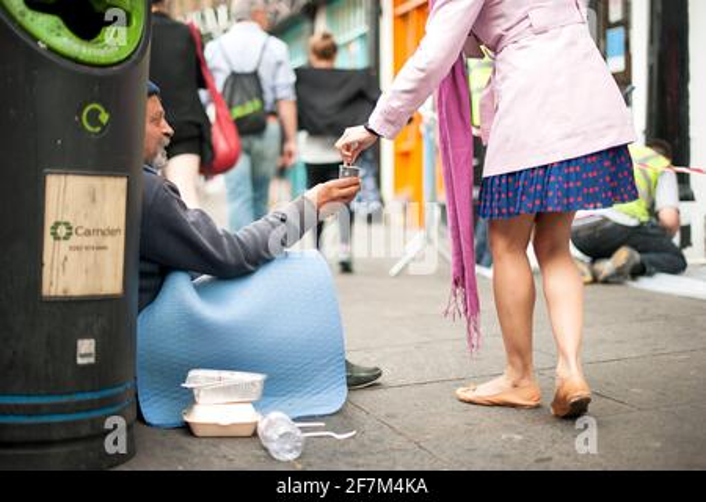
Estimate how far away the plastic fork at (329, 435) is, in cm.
273.8
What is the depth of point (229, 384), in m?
2.709
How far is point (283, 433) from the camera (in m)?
2.512
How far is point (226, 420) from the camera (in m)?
2.691
